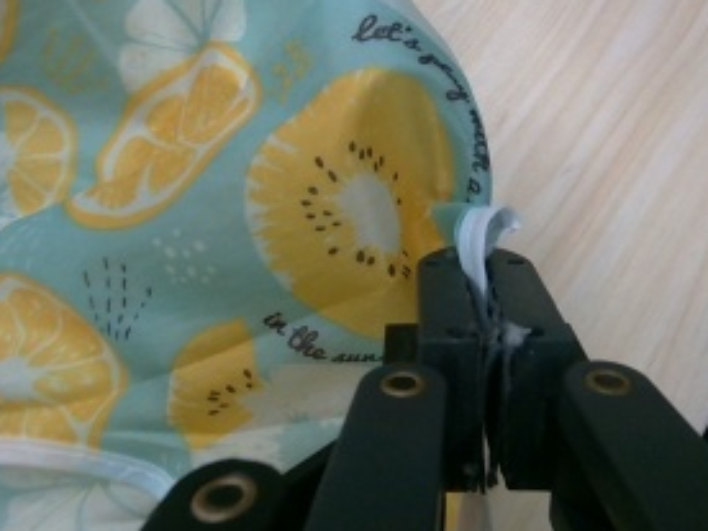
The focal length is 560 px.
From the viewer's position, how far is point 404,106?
0.11 metres

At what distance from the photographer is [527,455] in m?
0.08

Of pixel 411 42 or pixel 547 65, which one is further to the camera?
pixel 547 65

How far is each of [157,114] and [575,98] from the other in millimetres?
118

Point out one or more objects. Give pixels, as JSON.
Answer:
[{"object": "fruit-print fabric bag", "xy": [139, 165]}]

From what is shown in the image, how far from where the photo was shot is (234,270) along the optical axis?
139 millimetres

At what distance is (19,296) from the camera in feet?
0.46

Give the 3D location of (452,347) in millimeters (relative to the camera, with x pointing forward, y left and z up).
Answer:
(74, -13, -11)

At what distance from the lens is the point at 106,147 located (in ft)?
0.53

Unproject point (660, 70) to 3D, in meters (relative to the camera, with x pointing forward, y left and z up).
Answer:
(0.147, -0.087, 0.056)

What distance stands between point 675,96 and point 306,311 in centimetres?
11.7

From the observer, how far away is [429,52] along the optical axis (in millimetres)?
111

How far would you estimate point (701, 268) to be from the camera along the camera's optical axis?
0.13 meters

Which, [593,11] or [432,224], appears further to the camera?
[593,11]

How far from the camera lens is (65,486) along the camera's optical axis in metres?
0.13

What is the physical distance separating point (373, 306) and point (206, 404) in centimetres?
4.3

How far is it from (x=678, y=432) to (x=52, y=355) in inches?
5.10

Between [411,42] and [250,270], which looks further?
[250,270]
